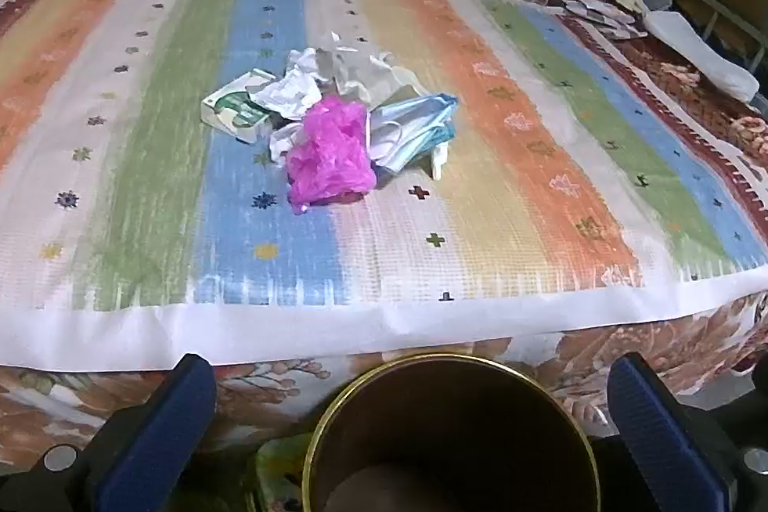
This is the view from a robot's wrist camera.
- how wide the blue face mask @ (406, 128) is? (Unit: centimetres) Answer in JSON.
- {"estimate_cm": 5.2}
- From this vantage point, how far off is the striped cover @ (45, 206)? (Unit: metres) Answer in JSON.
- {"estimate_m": 0.338}
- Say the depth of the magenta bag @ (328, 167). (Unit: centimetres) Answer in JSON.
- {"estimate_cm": 37.3}
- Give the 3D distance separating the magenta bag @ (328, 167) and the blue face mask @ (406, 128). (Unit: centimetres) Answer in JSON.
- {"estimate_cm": 8.8}
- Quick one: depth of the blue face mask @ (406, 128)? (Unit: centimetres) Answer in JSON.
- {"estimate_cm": 42.2}
